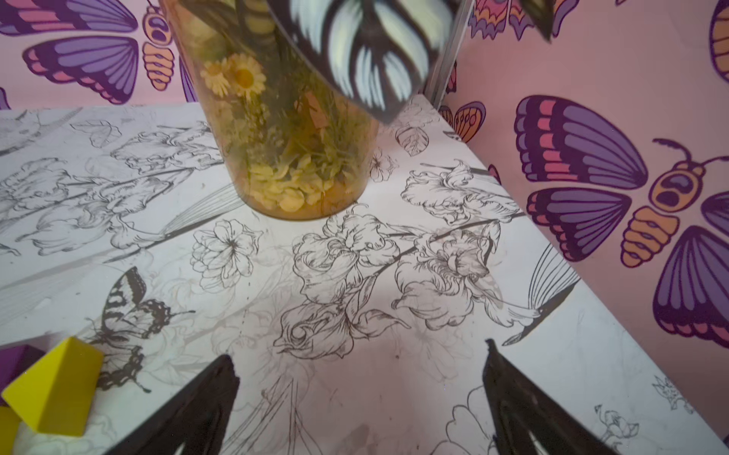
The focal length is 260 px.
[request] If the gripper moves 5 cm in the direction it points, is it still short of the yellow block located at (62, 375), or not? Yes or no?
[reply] no
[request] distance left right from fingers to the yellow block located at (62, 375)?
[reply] 15.2 cm to the left.
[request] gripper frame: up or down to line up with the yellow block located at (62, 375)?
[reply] Down.
